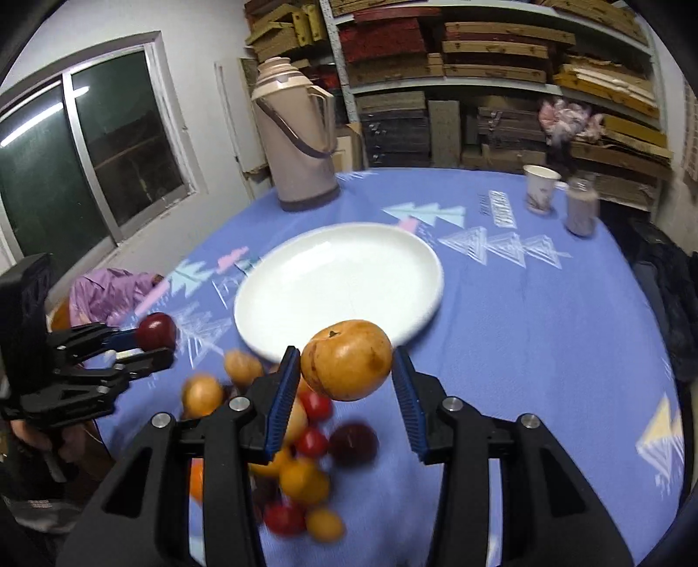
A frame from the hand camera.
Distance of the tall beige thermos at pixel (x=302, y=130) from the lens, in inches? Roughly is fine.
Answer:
Around 20 in
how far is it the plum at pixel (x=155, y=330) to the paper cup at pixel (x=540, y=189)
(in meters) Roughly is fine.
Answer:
Around 0.60 m
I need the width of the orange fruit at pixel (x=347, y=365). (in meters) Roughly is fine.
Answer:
Around 0.04 m
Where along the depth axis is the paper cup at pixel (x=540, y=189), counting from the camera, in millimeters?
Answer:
Around 380 mm
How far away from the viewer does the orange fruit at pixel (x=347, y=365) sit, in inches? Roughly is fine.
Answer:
Around 4 in
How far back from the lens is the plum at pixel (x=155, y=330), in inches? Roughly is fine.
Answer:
Around 7 in
